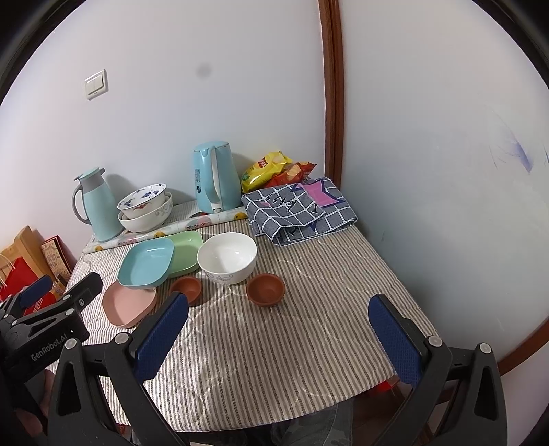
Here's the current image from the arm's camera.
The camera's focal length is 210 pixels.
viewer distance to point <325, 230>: 21.0 in.
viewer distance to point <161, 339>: 2.9 in.
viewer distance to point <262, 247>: 19.9 in.
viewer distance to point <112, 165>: 21.5 in.
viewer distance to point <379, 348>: 11.5 in.
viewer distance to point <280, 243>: 19.9 in.
